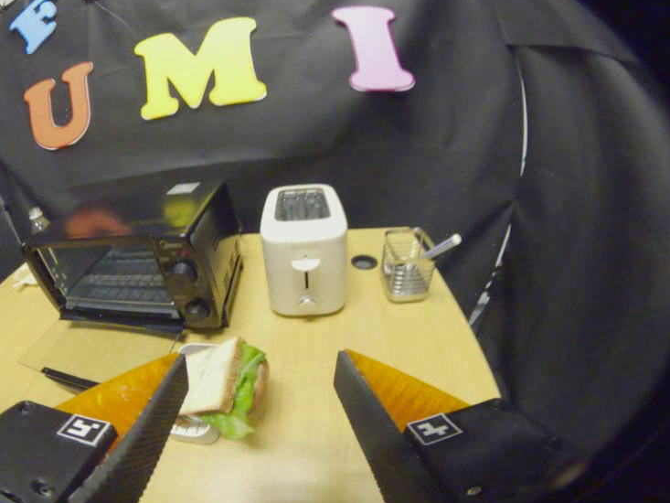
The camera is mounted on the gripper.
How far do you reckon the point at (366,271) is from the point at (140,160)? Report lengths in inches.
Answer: Roughly 27.2 inches
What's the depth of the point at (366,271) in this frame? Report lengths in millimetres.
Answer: Roughly 580 millimetres
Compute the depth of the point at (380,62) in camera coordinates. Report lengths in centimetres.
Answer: Roughly 59.4 centimetres
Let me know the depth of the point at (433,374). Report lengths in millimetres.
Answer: Roughly 360 millimetres
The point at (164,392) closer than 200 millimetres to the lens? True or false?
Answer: True
